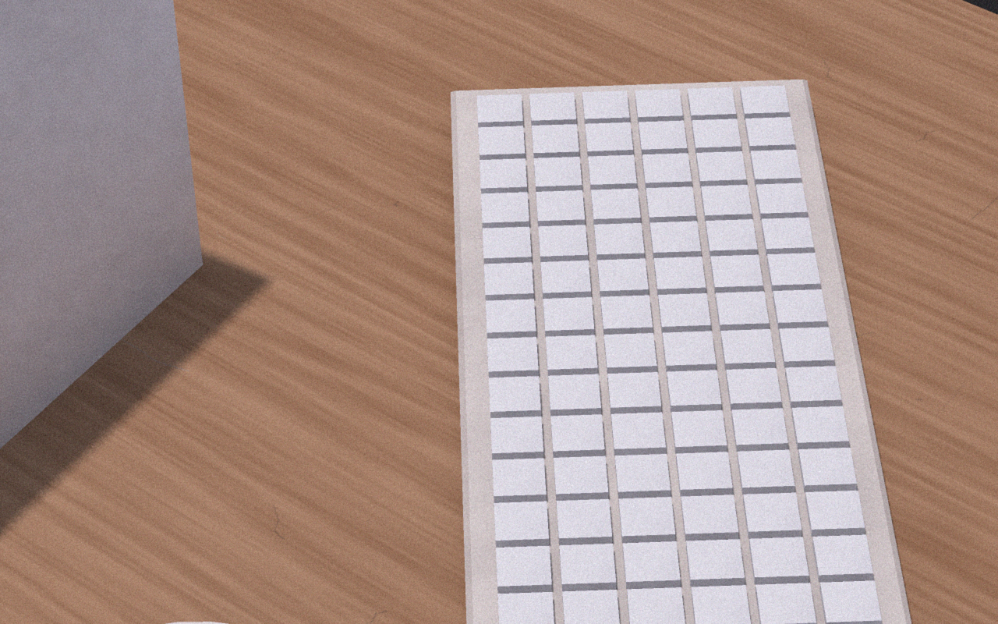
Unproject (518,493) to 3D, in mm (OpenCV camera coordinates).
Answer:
(6, 55, 867)

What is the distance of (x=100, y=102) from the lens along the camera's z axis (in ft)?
2.93

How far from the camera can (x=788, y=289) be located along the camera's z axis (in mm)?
941

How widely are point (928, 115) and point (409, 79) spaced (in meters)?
0.19

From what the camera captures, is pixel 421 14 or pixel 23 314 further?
pixel 421 14

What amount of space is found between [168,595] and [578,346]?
0.515ft

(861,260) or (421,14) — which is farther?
(421,14)

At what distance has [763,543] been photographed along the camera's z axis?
84.9cm

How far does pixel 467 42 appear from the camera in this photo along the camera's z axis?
3.534 feet

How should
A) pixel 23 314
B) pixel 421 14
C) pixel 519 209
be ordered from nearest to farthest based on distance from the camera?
pixel 23 314, pixel 519 209, pixel 421 14

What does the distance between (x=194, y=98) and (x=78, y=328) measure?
0.15 metres

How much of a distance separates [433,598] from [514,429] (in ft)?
0.21

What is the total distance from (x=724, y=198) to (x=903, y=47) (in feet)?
0.44

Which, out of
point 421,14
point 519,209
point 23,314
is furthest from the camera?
point 421,14

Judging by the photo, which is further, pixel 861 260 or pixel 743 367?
pixel 861 260

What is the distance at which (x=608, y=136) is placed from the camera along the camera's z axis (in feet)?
3.29

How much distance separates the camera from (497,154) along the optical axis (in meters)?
1.00

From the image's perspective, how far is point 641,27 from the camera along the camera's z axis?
1.08 meters

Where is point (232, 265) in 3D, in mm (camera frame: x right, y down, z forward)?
(-92, -16, 979)

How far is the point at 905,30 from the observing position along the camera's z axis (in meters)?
1.08

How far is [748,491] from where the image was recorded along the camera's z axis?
86.8 centimetres

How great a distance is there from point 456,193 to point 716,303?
4.20 inches

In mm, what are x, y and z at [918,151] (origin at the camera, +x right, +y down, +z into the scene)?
(151, -58, 1021)
